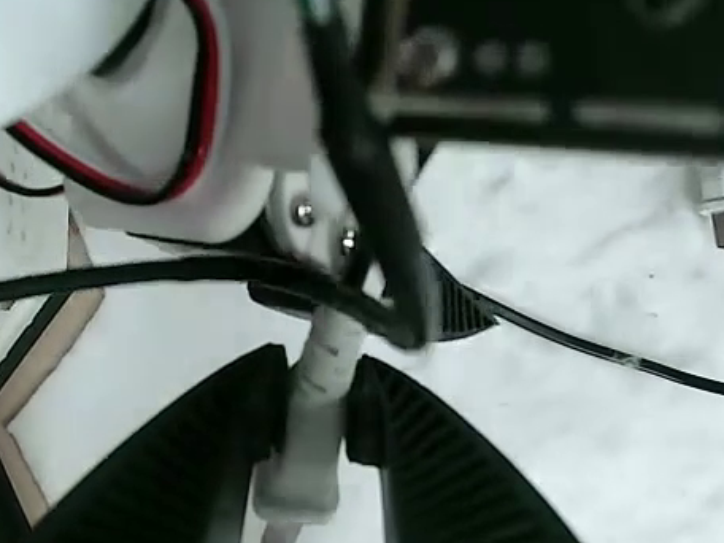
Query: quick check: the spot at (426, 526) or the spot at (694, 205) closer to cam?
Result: The spot at (426, 526)
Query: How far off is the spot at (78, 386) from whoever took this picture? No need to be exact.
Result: 27 cm
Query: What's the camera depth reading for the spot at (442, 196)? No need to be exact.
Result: 30 cm
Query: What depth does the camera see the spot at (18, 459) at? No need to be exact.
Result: 26 cm
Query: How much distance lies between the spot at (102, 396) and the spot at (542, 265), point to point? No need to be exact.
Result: 18 cm
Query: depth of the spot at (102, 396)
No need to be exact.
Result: 27 cm
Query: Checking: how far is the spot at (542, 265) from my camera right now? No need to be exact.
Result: 30 cm
